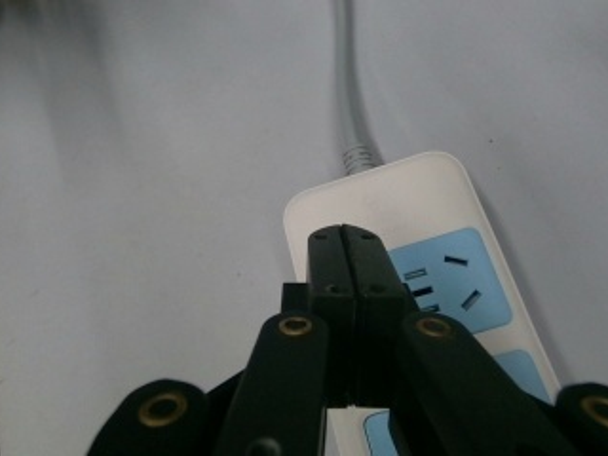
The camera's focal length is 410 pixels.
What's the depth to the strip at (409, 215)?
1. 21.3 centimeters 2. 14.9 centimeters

2. 14.9 centimeters

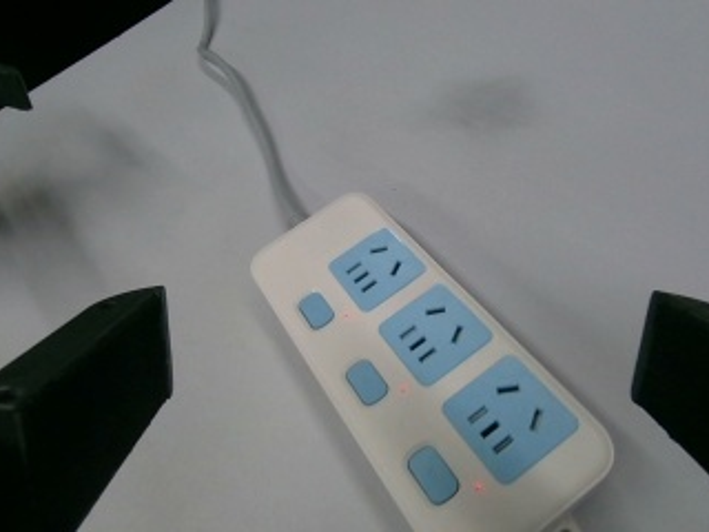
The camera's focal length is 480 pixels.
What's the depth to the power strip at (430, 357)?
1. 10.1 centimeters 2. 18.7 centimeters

2. 18.7 centimeters

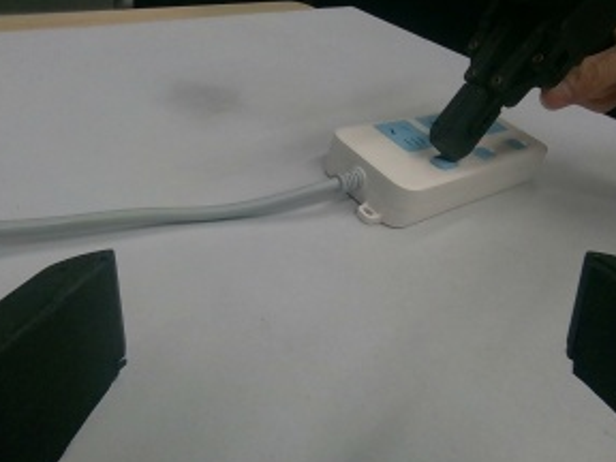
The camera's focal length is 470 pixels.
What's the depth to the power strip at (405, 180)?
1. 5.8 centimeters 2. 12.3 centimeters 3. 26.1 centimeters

3. 26.1 centimeters

